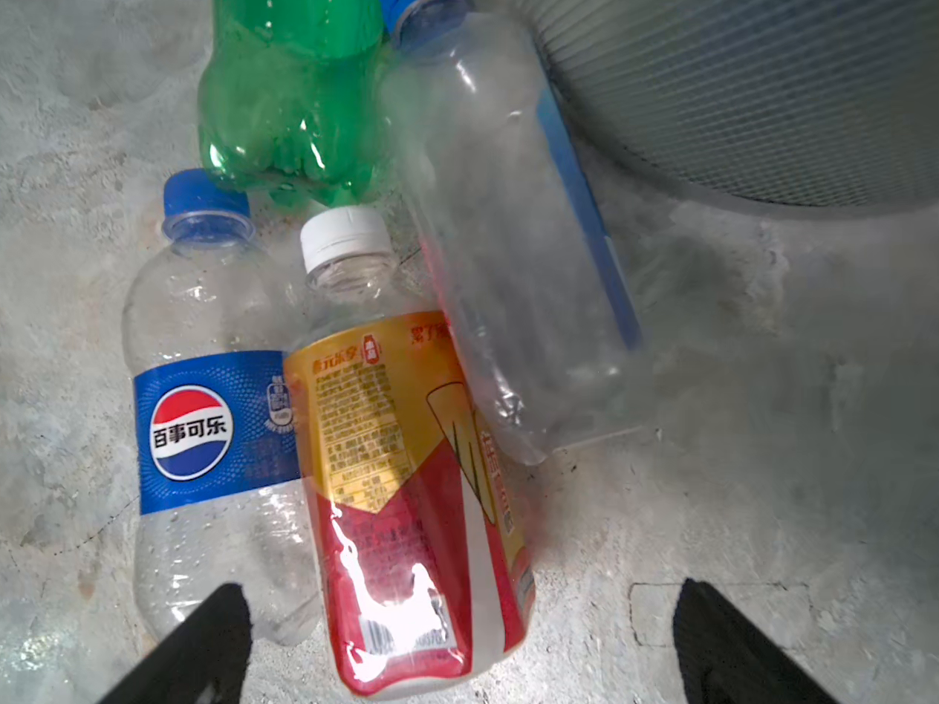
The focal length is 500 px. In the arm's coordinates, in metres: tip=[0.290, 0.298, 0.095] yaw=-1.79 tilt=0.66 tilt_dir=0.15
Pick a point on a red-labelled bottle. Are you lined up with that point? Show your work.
Red-labelled bottle: at (404, 504)
Going straight down, the gripper lands at: (495, 549)
Gap right in the image ≈ -0.021 m
Gap up in the image ≈ 0.012 m
Image right, in the arm's axes = (cos(yaw), sin(yaw)) = (cos(-1.79), sin(-1.79)) = (-0.217, -0.976)
Image up, in the arm's axes = (-sin(yaw), cos(yaw)) = (0.976, -0.217)
Move = gap right * image right + gap up * image up = -0.021 * (-0.217, -0.976) + 0.012 * (0.976, -0.217) = (0.016, 0.018) m
New position = tip + move = (0.290, 0.298) + (0.016, 0.018) = (0.306, 0.316) m
Length of the move = sqrt(0.016^2 + 0.018^2) = 0.024 m
Lined up (within 0.02 m)? 0.024 >= 0.02, so no
